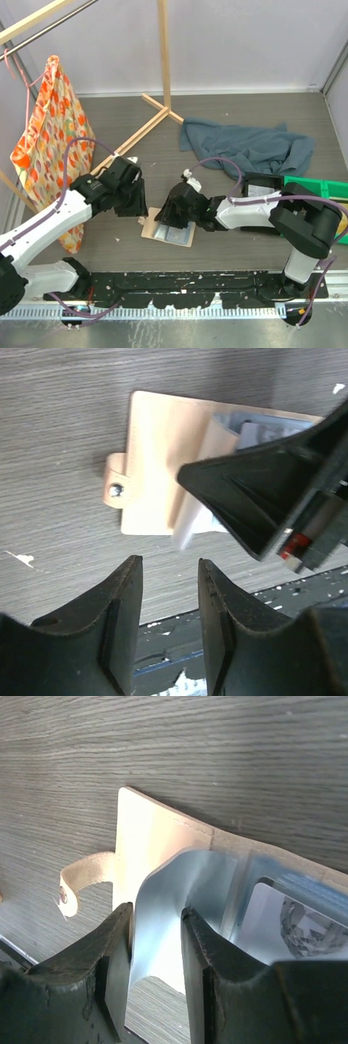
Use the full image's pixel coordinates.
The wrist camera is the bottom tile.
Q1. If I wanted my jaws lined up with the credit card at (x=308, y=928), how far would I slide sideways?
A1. right: 5.3 cm

